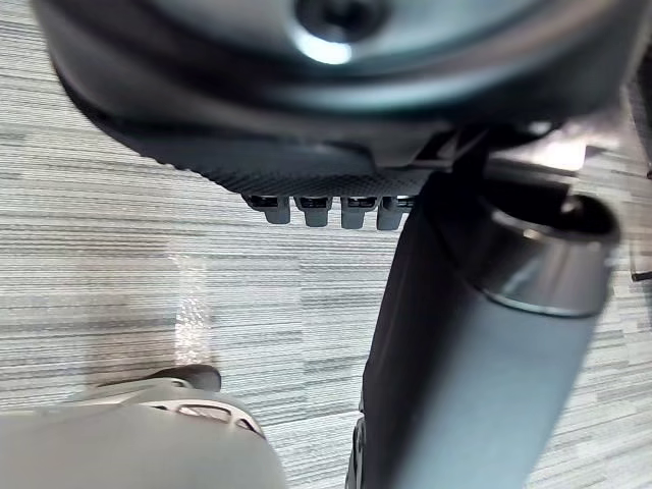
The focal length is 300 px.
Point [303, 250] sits 0.59 meters from the camera.
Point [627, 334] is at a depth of 0.87 meters.
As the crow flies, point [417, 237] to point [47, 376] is 0.61 meters.
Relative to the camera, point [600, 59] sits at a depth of 0.04 meters.
